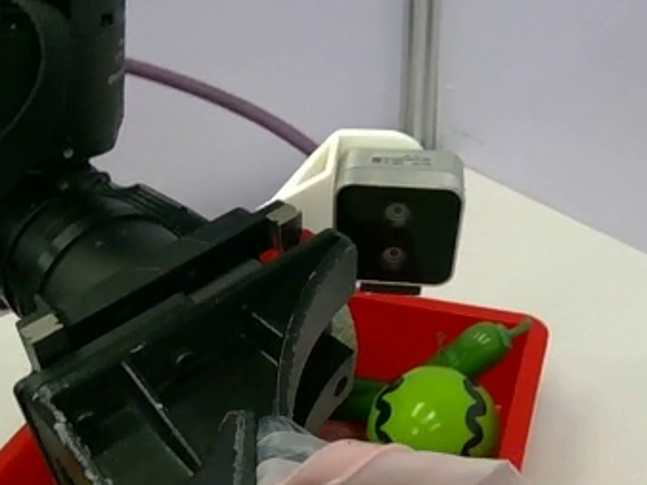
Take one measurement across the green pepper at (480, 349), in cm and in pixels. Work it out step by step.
Real size ≈ 3.0 cm
Edge pixels: (465, 329), (493, 365)
Size in pixels = sqrt((493 - 465)^2 + (365 - 329)^2) = 46 px
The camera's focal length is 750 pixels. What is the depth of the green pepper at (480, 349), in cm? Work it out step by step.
Distance from the camera = focal length * real size / size in pixels = 750 * 3.0 / 46 = 48.9 cm
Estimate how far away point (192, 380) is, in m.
0.198
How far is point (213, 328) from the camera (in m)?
0.203
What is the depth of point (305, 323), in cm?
20.2
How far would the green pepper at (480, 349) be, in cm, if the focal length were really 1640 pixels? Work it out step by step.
Distance from the camera = focal length * real size / size in pixels = 1640 * 3.0 / 46 = 107.0 cm
